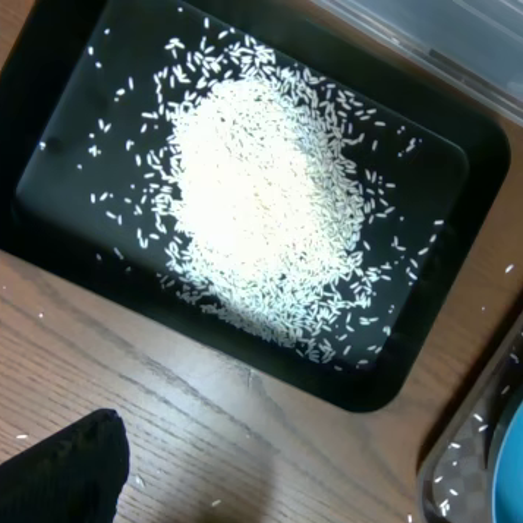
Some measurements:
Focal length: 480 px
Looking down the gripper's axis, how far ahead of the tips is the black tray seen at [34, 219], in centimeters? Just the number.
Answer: 20.0
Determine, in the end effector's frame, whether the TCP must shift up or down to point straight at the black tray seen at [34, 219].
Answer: down
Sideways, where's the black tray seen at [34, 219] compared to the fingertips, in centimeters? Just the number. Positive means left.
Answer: 18.2
